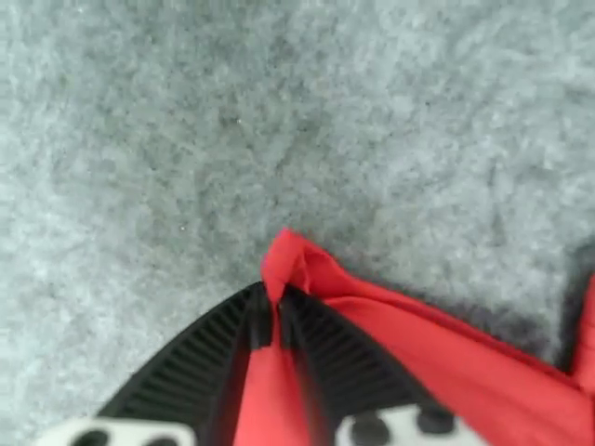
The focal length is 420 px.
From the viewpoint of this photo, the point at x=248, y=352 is five inches away.
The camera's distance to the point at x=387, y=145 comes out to five inches.
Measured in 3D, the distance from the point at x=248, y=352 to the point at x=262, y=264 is one inch.
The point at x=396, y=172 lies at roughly five inches from the camera.
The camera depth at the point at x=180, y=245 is five inches.
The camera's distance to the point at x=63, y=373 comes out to six inches.
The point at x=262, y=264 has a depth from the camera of five inches.
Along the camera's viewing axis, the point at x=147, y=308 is five inches out.
